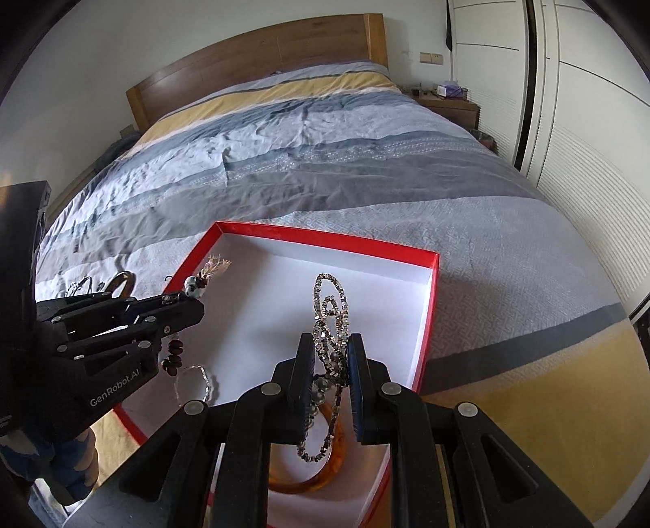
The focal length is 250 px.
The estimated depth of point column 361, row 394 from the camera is 7.6 cm.
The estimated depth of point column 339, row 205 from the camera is 27.7 cm.
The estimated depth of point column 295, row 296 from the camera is 20.5 cm.
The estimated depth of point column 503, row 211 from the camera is 24.3 cm.
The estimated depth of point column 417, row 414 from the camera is 6.4 cm.
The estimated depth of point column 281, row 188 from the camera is 32.5 cm.
